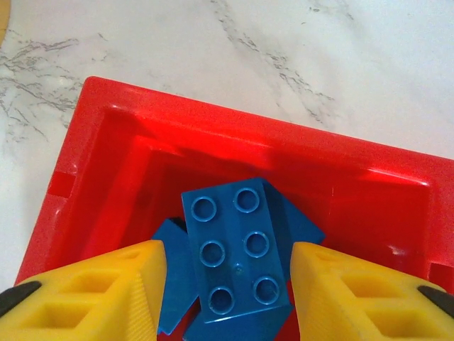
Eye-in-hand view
| object width the blue brick at (240, 277) (inches) | 1.2 |
| the blue brick at (240, 277) end-to-end length (inches) | 1.8 |
| lens-to-blue lego at (180, 289) distance (inches) | 4.6 |
